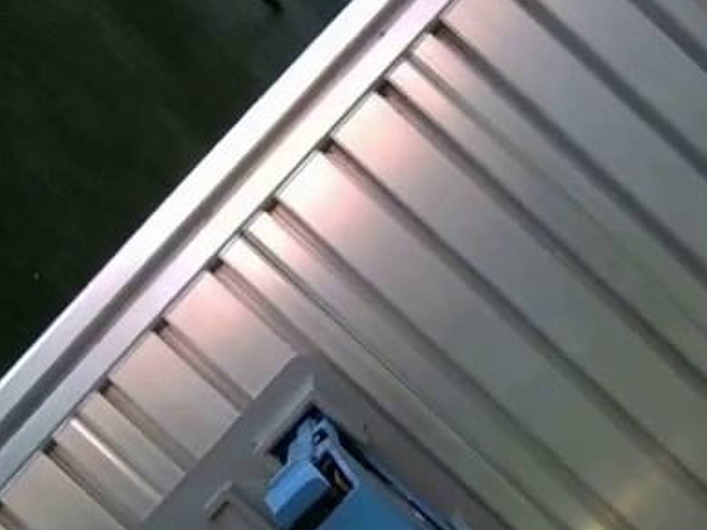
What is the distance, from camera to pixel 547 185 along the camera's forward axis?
0.364 meters

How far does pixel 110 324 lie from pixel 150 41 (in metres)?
0.960

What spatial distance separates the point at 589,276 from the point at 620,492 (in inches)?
4.20

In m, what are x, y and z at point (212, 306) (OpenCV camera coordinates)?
(-0.068, 0.020, 0.348)

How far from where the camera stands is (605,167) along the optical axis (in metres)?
0.364

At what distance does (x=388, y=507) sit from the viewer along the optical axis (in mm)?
194

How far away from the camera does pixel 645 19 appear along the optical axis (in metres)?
0.371

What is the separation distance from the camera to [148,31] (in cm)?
120.0

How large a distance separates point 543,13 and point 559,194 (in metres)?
0.090

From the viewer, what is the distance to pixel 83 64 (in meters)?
1.189

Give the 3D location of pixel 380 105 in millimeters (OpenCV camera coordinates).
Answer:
(13, -77, 361)

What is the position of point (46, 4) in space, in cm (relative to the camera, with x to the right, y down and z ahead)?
(-50.6, -42.8, 119.7)

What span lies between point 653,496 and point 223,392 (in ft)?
0.710

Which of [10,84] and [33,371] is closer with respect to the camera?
[33,371]

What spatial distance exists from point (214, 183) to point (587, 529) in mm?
248

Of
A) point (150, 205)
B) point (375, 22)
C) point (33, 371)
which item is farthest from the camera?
point (150, 205)

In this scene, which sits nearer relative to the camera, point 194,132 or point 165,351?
point 165,351

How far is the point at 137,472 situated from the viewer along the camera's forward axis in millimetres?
339

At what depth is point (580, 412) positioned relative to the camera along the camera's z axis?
35.3 centimetres

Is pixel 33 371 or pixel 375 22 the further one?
pixel 375 22

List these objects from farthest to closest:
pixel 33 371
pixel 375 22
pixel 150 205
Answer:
pixel 150 205, pixel 375 22, pixel 33 371

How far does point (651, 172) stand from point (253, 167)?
196 millimetres

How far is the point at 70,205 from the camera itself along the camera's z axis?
3.812 ft
